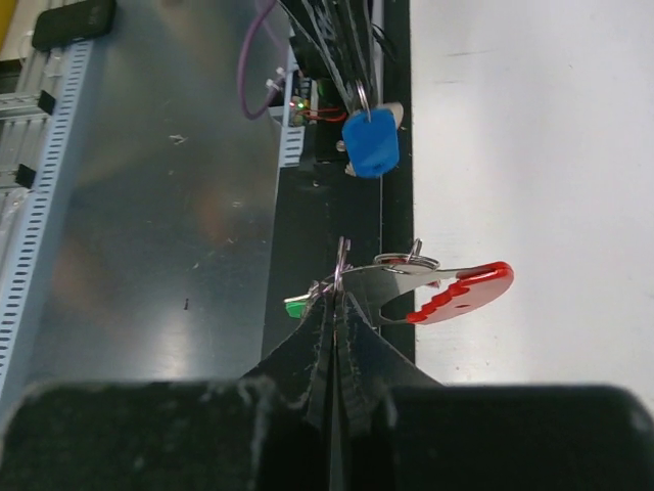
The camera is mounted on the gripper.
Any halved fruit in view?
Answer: no
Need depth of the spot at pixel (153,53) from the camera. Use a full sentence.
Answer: The spot at pixel (153,53) sits 67.5 cm from the camera.
